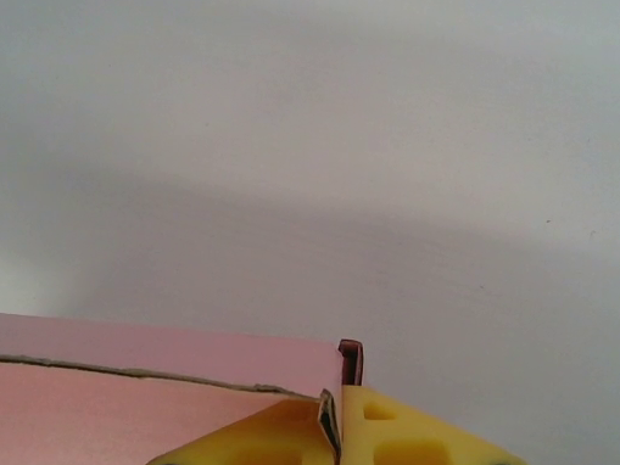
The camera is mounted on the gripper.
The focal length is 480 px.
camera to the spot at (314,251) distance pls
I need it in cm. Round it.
Roughly 22 centimetres.
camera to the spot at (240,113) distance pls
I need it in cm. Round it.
Roughly 25 centimetres.
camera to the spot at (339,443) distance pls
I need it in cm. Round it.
Roughly 7 centimetres.
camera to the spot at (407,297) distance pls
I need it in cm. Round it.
Roughly 20 centimetres.
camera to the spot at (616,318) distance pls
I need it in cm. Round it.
Roughly 19 centimetres.
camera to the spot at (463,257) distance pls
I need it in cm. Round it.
Roughly 21 centimetres.
